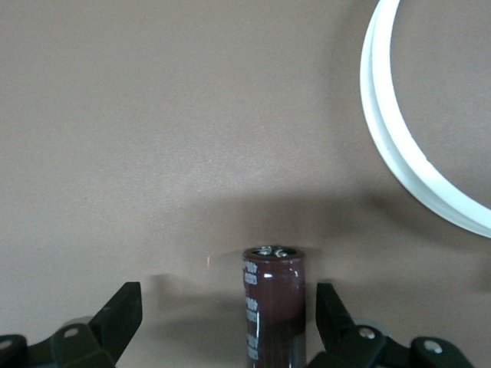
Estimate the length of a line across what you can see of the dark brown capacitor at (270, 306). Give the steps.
Actual size ≈ 2.7 cm
Endpoints: (245, 306), (305, 306)
Size in pixels = 305 - 245 = 60 px
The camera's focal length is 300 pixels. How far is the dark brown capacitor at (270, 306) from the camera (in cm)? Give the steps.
Depth = focal length × actual size / size in pixels = 300 × 2.7 / 60 = 13.5 cm
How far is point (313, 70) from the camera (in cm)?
15.4
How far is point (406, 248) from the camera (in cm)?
14.8
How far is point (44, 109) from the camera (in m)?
0.170
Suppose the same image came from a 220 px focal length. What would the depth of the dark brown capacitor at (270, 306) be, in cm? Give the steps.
Depth = focal length × actual size / size in pixels = 220 × 2.7 / 60 = 9.9 cm
